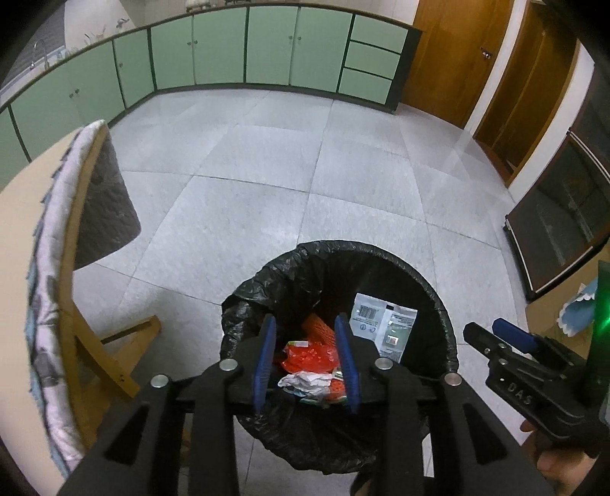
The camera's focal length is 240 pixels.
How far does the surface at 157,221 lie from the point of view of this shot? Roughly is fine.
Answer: 69 cm.
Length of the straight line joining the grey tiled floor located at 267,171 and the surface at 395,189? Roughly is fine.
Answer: 54 cm.
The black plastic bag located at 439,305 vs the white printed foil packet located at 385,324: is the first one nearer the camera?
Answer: Yep.
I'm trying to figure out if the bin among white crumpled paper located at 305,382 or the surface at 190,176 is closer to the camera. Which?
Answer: The bin among white crumpled paper located at 305,382.
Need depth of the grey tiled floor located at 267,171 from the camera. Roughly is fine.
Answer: 87 cm.
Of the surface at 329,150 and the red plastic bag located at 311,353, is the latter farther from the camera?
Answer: Nope.
